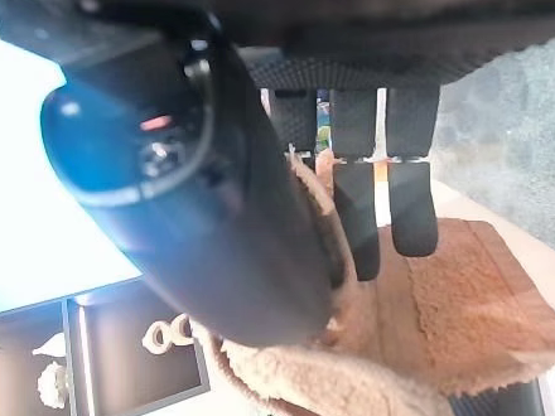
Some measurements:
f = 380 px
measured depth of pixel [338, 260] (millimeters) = 97
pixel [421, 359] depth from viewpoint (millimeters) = 114
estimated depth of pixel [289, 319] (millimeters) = 86
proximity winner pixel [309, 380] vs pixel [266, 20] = pixel [266, 20]
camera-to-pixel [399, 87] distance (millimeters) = 85
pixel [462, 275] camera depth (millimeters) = 142
